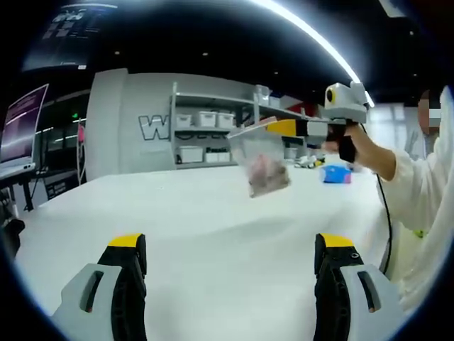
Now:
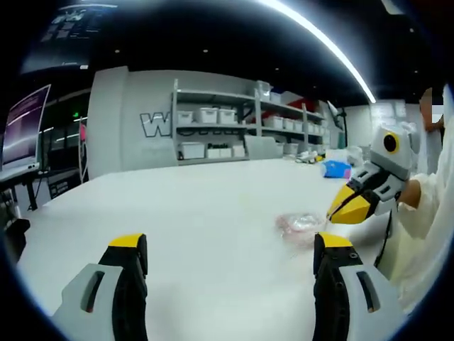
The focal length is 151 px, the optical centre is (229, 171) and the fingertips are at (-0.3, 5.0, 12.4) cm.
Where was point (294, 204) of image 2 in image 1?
[294, 209]
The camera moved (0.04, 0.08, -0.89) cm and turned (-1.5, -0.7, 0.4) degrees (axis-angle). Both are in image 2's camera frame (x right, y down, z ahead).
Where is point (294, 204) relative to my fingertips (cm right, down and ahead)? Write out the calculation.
Match in image 1: (294, 209)
Lens distortion: small
With the camera's turn undone = (294, 209) rotated by (1.5, 0.7, -0.4) degrees = (296, 205)
Parallax in x = 296 - 294 = 2 px, too small to triangulate
Depth by eye ≈ 29.9 cm
Right of the camera ≈ 13.8 cm
Down from the camera ≈ 7.3 cm
Offset = (right, down, depth) - fingertips = (13.8, 7.3, 29.9) - (-0.3, 5.0, 12.4) = (14.1, 2.3, 17.5) cm
Between the fingers? no
